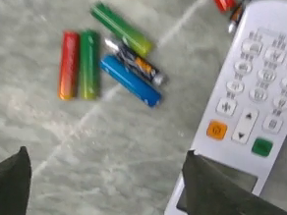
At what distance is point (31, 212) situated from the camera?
0.27 m

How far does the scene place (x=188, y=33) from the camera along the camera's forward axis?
23.7 cm

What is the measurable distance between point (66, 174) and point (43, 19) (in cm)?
10.4

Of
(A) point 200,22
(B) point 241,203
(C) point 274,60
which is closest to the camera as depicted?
(B) point 241,203

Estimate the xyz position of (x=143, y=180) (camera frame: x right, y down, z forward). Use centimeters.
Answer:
(-0.1, 4.8, 25.3)

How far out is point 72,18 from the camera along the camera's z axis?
0.24 meters

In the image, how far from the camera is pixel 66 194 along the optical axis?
262 mm

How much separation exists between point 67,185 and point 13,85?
0.254 ft

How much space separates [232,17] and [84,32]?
0.290 ft

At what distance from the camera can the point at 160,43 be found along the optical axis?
24.0 centimetres

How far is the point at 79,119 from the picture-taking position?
0.25 metres

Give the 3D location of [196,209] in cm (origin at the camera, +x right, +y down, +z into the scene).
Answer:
(1.7, 3.3, 12.6)

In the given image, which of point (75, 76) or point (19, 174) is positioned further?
point (75, 76)

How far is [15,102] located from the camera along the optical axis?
25.8 centimetres

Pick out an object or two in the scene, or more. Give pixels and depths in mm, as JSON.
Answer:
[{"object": "batteries", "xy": [130, 81], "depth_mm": 236}, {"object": "white keypad remote", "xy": [255, 112], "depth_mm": 215}]

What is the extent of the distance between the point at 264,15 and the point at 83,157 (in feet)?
0.46

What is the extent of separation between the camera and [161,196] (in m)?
0.25

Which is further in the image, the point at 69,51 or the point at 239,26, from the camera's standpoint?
the point at 69,51
